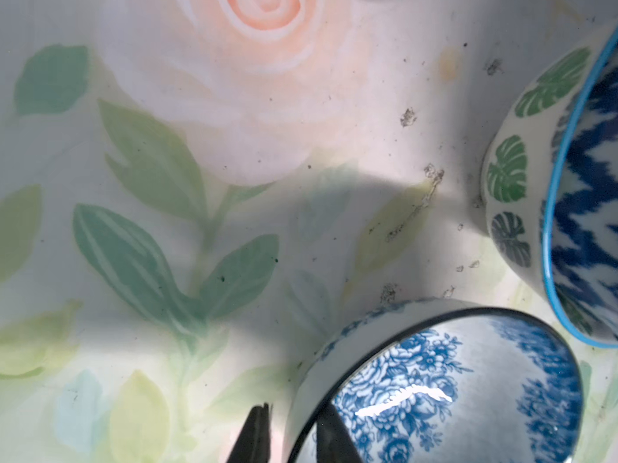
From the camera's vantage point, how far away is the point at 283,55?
109 millimetres

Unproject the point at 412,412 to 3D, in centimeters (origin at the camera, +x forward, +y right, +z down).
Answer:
(13.9, 4.8, 7.9)

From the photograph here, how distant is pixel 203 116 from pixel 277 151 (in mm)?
29

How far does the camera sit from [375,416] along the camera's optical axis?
13.7cm

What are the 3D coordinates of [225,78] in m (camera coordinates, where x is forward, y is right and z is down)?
(0.105, -0.030, -0.051)

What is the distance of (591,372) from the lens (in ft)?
0.727

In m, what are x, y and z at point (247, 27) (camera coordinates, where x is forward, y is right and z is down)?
(0.104, -0.022, -0.067)

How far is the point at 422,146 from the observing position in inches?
5.35

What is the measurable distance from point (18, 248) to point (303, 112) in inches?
4.30

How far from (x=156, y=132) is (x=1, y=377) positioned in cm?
10.0

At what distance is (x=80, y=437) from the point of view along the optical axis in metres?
0.113

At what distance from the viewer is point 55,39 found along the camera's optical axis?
8.8 cm

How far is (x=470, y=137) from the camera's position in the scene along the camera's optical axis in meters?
0.143

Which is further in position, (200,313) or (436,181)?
(436,181)

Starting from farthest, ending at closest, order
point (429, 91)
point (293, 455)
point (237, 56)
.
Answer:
point (429, 91) → point (237, 56) → point (293, 455)

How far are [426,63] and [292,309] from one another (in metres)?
0.113

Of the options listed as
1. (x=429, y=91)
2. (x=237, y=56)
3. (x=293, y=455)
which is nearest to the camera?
(x=293, y=455)

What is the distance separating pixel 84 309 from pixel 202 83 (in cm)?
8.8

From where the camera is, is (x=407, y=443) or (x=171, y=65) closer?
(x=171, y=65)

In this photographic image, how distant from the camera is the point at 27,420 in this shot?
105 mm

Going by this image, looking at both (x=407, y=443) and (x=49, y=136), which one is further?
(x=407, y=443)

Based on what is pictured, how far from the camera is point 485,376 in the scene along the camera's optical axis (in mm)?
129

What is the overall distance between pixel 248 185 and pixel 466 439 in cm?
14.1
